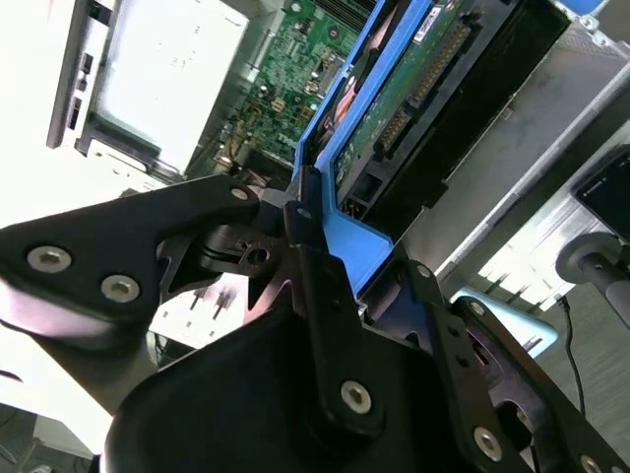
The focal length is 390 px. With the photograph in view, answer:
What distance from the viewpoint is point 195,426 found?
57 mm

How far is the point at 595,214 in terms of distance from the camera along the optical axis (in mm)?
480

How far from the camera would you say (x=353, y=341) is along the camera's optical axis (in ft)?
0.253

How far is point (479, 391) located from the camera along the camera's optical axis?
0.082 meters

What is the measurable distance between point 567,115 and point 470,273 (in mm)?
144

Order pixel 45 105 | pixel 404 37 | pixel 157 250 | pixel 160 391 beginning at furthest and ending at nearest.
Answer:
1. pixel 45 105
2. pixel 404 37
3. pixel 157 250
4. pixel 160 391

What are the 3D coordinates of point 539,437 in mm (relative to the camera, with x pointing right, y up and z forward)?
(52, -47, 89)

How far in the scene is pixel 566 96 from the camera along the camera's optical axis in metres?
0.315

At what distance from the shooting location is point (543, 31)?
0.345 ft

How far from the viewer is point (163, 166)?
12.41 inches

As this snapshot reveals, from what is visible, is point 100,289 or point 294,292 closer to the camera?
point 100,289

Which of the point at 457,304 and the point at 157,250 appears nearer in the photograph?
the point at 157,250

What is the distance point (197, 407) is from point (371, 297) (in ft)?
0.271

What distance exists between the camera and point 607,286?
474mm

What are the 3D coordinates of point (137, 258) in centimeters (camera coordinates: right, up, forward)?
(-3.4, -0.5, 7.5)

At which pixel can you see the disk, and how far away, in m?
[413,94], 0.120 m

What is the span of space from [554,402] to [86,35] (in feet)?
1.045
